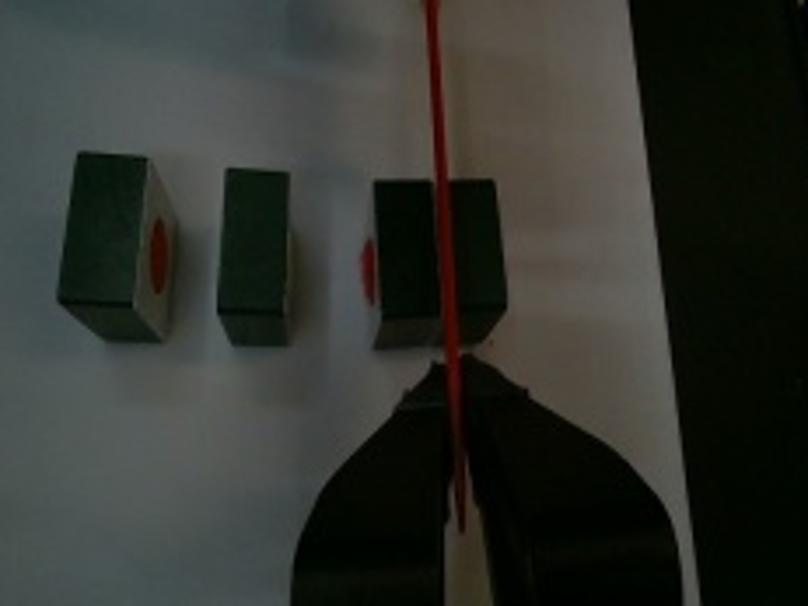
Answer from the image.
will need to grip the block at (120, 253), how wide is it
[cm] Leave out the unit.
3.1

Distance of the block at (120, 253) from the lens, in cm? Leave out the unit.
14.5

